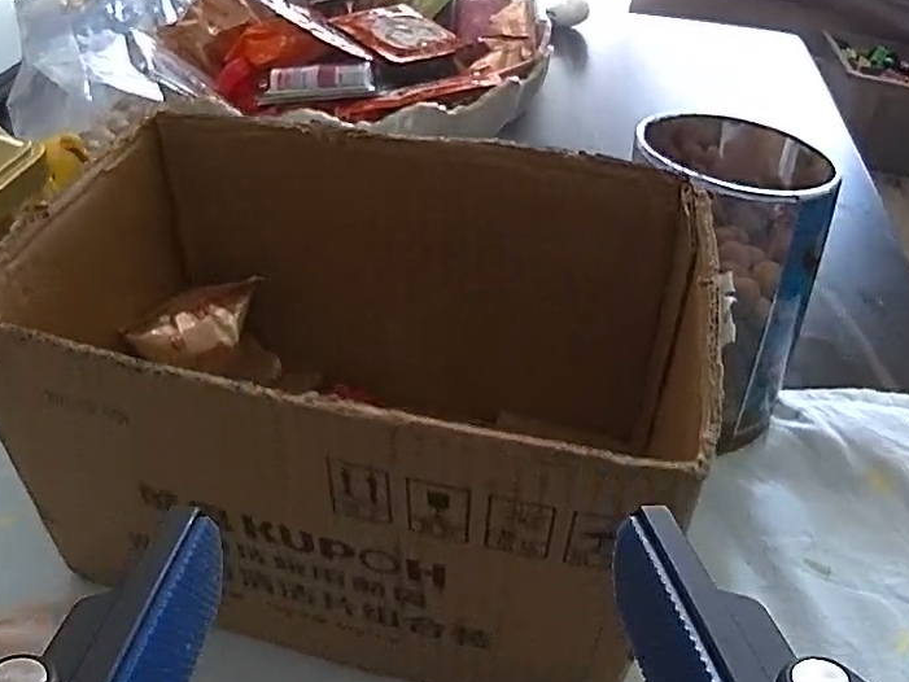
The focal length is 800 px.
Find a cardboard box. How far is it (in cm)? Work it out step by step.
Pixel: (495, 292)
Edges: (282, 644), (383, 137)
Size in pixels = √((383 − 282)² + (644 − 137)²) = 517 px
True size ≈ 20.0 cm
Distance = focal length × true size ÷ size in pixels = 800 × 20.0 ÷ 517 = 30.9 cm
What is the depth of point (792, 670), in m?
0.072
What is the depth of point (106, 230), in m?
0.310
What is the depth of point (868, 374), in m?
0.417
